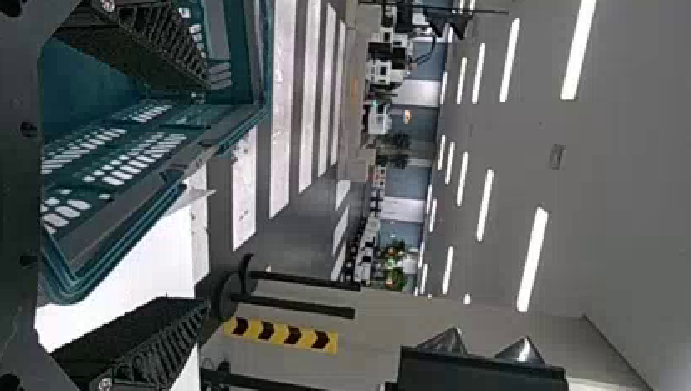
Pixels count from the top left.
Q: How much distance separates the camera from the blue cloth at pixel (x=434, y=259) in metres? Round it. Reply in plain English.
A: I don't see the blue cloth anywhere in the frame.
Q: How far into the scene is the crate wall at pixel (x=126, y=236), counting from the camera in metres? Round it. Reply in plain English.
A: The crate wall at pixel (x=126, y=236) sits 0.2 m from the camera.
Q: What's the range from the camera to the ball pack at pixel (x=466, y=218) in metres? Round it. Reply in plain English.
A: I don't see the ball pack anywhere in the frame.
